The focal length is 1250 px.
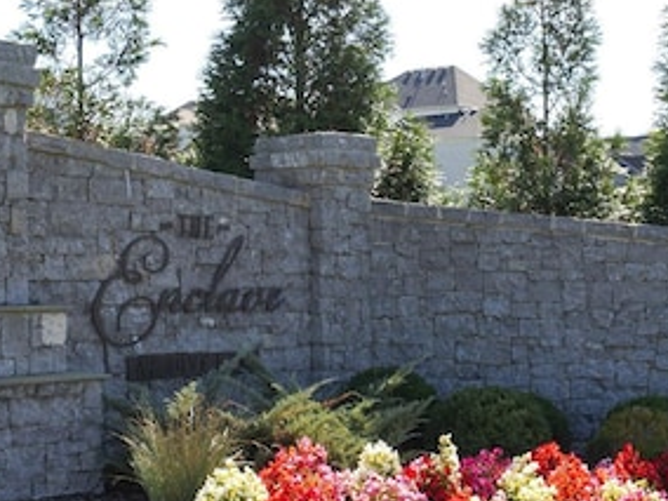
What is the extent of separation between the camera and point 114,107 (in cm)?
1510

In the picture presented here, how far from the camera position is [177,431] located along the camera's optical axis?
7977 mm

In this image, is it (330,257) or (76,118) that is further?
(76,118)

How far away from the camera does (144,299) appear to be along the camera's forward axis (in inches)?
379

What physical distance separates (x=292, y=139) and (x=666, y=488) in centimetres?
421

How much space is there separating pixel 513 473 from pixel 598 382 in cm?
364

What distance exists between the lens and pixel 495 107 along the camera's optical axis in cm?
1578

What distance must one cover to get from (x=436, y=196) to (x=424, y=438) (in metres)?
5.31

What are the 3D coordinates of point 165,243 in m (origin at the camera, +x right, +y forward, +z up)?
(-1.32, 9.78, 0.06)

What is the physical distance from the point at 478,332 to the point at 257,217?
254 centimetres

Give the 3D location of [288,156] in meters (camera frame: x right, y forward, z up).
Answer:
(-0.41, 10.98, 0.83)

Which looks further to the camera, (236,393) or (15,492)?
(236,393)

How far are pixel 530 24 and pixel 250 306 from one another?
23.1ft

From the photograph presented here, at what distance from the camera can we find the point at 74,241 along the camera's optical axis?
914cm

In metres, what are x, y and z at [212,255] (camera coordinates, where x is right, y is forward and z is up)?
(-0.99, 10.16, -0.04)

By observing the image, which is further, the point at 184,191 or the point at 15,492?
the point at 184,191

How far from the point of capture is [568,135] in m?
15.5

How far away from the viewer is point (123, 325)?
9.47m

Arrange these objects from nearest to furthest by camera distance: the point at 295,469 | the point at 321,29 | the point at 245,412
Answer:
the point at 295,469 → the point at 245,412 → the point at 321,29

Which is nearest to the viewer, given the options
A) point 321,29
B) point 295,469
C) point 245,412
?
point 295,469

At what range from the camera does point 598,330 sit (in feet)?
39.6

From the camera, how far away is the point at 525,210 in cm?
1538

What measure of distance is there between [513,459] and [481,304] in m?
2.57
